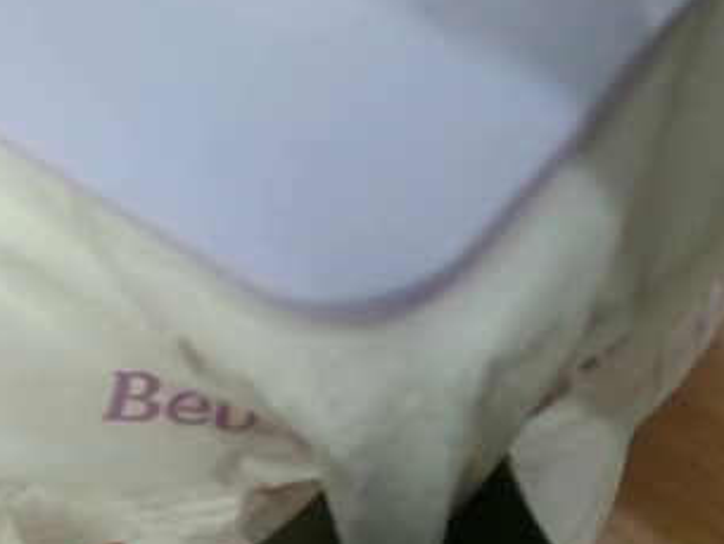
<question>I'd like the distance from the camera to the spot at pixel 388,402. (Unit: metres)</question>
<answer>0.096 metres.</answer>
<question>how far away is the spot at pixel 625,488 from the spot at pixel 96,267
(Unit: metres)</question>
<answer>0.088 metres.</answer>
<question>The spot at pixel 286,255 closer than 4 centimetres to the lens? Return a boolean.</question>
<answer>False</answer>
